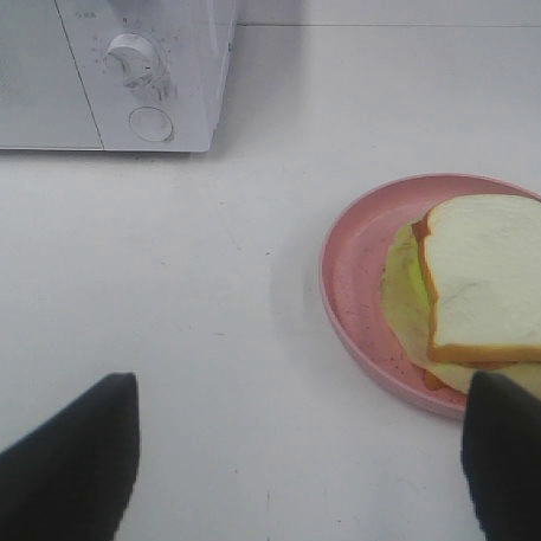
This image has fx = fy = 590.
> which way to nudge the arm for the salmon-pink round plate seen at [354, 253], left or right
Right
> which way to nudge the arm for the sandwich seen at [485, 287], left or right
Right
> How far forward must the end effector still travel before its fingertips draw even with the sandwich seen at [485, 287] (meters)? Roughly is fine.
0.25m
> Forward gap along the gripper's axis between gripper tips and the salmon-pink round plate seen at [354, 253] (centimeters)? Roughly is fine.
33cm
